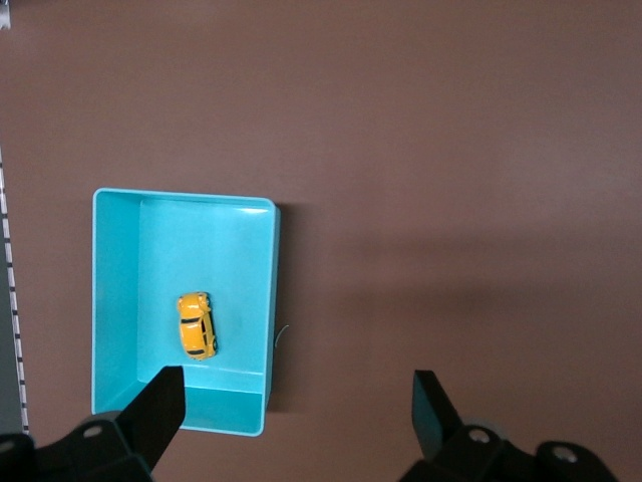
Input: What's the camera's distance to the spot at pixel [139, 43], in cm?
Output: around 57.6 cm
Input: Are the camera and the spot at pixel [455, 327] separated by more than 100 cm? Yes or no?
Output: no
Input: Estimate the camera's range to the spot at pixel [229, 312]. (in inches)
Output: around 24.2 in
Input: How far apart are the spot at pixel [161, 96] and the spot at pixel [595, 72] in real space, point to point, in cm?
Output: around 63.3 cm
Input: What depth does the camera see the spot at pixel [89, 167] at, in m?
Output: around 0.599 m
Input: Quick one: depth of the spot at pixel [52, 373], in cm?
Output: around 63.6 cm
